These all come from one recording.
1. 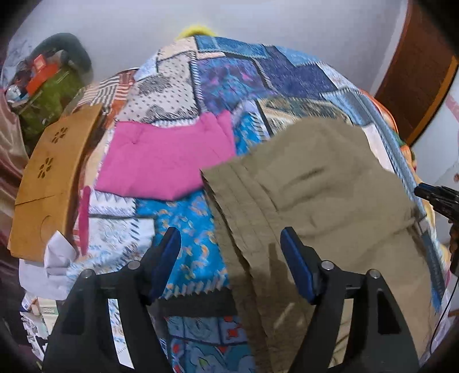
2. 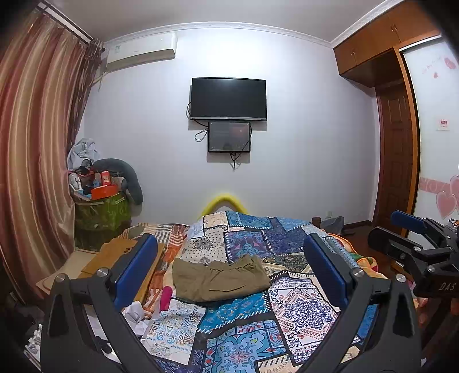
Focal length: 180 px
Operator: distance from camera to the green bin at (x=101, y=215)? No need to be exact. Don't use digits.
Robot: One hundred twenty-one centimetres.
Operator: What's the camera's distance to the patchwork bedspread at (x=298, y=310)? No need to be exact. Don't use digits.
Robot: Thirty-five centimetres.
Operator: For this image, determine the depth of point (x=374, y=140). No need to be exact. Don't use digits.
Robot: One hundred eighty-five centimetres.
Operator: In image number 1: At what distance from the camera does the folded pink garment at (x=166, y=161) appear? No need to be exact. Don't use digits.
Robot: Twenty-nine centimetres.
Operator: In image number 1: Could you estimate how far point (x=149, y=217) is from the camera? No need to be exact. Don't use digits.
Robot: Twenty-five centimetres.
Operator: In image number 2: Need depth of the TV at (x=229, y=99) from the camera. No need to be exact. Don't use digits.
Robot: One hundred fifty-six centimetres.
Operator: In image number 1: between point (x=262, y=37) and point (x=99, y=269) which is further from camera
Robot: Point (x=262, y=37).
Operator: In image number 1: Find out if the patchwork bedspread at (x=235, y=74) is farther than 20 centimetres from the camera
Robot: Yes.
